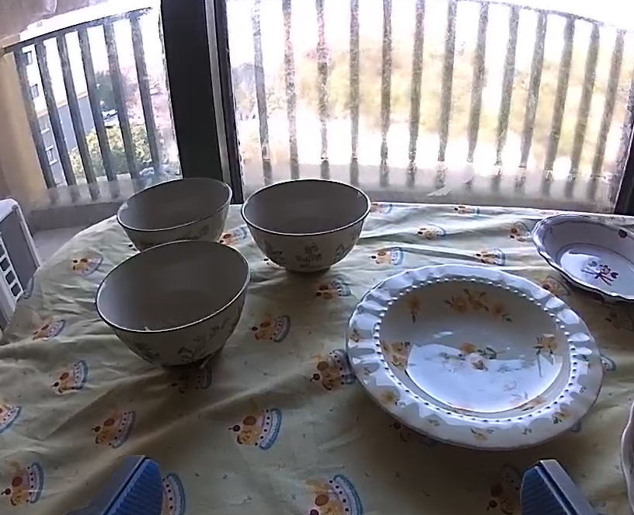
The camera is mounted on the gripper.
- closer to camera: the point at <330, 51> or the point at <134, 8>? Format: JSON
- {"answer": "point at <330, 51>"}
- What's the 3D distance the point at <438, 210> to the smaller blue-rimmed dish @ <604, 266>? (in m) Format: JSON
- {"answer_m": 0.221}
